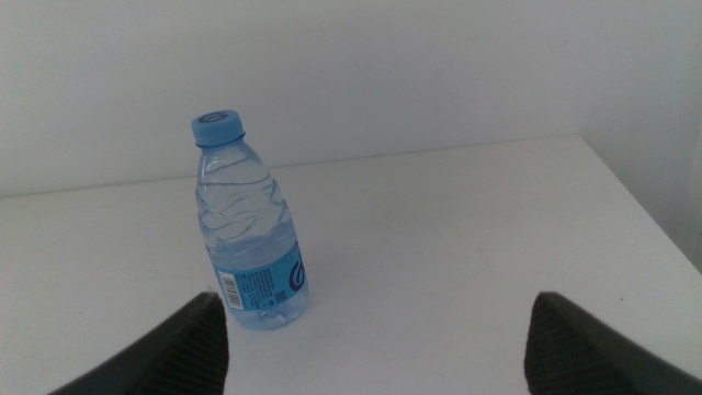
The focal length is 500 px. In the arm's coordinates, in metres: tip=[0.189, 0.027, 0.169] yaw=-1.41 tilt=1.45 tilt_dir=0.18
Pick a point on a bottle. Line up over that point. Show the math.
Bottle: at (247, 237)
Going straight down, the gripper lands: below the image
Offset right in the image ≈ -0.091 m
Offset up in the image ≈ 0.201 m
Image right, in the arm's axes = (cos(yaw), sin(yaw)) = (cos(-1.41), sin(-1.41)) = (0.160, -0.987)
Image up, in the arm's axes = (-sin(yaw), cos(yaw)) = (0.987, 0.160)
Move = offset right · image right + offset up · image up = -0.091 · (0.160, -0.987) + 0.201 · (0.987, 0.160) = (0.184, 0.122) m
Goal = tip + move = (0.189, 0.027) + (0.184, 0.122) = (0.373, 0.149) m
Distance to move = √(0.184² + 0.122²) = 0.221 m
Lined up before the move (within 0.02 m)? 0.221 ≥ 0.02, so no
